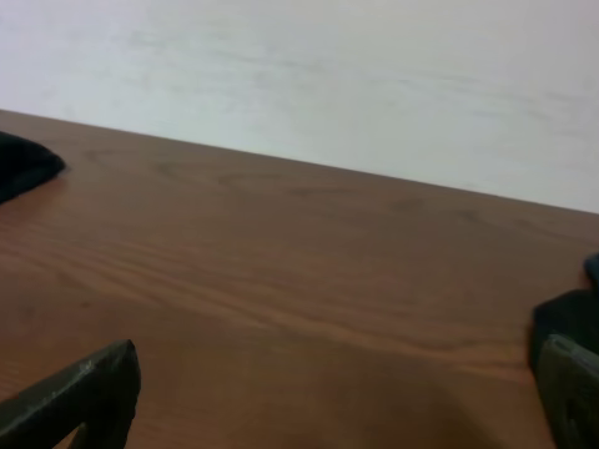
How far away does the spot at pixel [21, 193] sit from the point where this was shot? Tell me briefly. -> Somewhere near 49.0 cm.
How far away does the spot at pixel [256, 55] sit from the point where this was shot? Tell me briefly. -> Somewhere near 56.3 cm.
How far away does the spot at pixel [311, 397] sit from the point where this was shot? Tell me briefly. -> Somewhere near 28.1 cm.
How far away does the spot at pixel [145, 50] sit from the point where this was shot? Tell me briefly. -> Somewhere near 60.3 cm.
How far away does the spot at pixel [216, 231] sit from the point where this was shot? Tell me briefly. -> Somewhere near 45.1 cm.
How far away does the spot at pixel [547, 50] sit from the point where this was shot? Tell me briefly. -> Somewhere near 46.8 cm.
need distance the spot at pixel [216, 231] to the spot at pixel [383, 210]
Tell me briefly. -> 20.9 cm
